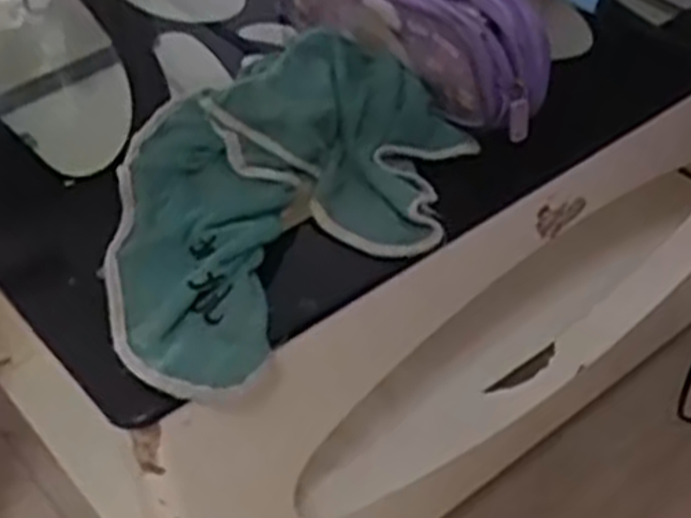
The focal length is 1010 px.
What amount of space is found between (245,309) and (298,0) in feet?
0.915

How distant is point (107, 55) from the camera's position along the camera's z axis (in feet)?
2.569

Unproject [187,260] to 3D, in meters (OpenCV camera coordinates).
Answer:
(-0.091, 0.001, 0.601)

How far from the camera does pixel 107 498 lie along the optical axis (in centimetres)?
80.1

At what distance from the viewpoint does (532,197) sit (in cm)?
66.5

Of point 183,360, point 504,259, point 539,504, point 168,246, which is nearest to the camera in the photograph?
point 183,360

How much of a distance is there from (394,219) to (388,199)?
0.65 inches

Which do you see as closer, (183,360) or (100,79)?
(183,360)

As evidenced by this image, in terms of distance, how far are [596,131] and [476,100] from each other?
30.1 cm

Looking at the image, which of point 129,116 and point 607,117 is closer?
point 129,116

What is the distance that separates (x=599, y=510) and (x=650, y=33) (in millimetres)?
426

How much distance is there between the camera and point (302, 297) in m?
0.580

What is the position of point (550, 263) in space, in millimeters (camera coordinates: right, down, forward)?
(196, 4, 955)

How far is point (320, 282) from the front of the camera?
1.929 ft

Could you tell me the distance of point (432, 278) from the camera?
745mm

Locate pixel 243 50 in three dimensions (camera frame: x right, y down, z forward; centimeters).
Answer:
(-7.5, -15.5, 76.7)

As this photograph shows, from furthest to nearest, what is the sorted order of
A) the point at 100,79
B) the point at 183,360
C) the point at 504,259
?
the point at 100,79 > the point at 504,259 > the point at 183,360

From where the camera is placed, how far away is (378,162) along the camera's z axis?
0.641 m

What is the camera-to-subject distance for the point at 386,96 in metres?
0.655

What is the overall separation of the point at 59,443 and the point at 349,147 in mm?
379

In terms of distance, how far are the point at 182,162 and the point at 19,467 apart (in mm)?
497

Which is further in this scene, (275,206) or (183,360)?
(275,206)

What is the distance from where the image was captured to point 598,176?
0.805m
